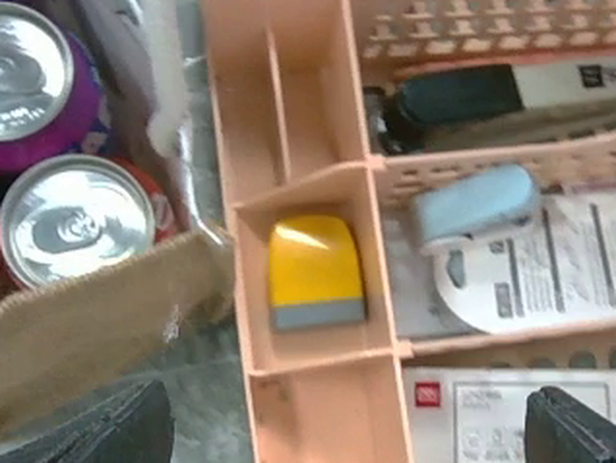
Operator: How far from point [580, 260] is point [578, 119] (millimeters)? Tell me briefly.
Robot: 79 millimeters
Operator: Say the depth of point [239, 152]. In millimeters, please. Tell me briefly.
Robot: That's 404 millimeters.
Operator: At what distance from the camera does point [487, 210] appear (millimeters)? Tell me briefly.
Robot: Looks like 350 millimeters.
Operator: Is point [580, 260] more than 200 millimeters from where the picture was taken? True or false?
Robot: True.
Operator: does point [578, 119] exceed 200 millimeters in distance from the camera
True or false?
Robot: True.
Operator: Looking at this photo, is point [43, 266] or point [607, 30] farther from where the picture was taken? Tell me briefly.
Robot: Point [607, 30] is more distant.
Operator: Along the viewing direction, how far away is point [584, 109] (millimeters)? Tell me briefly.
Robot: I'd say 393 millimeters.
